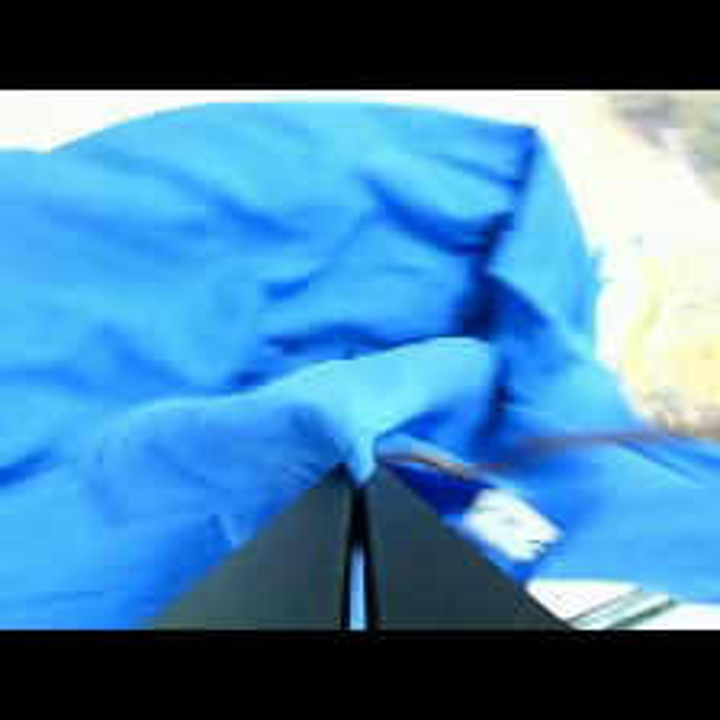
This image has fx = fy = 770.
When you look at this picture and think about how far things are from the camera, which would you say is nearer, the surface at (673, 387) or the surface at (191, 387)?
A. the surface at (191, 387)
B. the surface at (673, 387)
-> A
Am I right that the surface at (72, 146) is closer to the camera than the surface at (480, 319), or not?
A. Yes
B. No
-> A
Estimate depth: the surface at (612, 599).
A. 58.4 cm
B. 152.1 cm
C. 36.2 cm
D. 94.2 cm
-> A
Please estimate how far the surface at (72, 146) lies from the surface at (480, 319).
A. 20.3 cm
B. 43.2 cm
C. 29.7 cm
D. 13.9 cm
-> C
